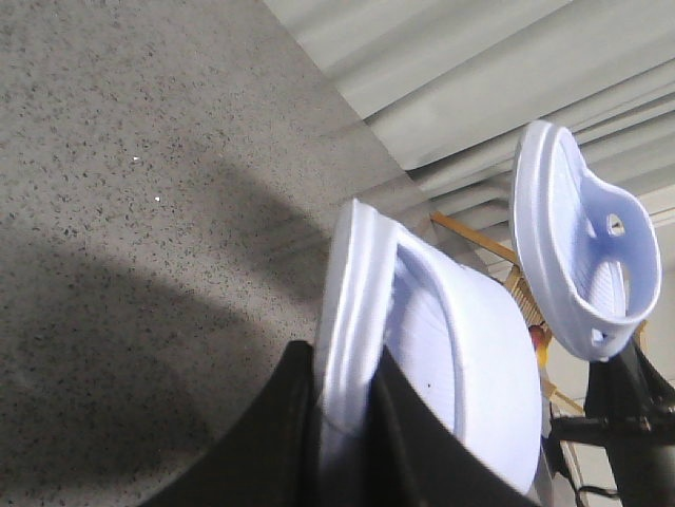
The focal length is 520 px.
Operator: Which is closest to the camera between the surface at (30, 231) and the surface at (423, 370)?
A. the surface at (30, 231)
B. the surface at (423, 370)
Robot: B. the surface at (423, 370)
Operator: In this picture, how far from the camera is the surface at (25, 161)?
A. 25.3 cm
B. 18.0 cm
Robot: A. 25.3 cm
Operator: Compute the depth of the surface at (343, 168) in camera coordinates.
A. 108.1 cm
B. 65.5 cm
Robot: B. 65.5 cm
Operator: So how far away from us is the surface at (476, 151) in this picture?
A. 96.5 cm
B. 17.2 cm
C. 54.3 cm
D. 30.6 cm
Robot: A. 96.5 cm
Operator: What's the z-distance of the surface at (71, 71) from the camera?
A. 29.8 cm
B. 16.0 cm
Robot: A. 29.8 cm
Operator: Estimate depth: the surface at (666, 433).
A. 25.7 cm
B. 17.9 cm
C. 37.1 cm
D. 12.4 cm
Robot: C. 37.1 cm
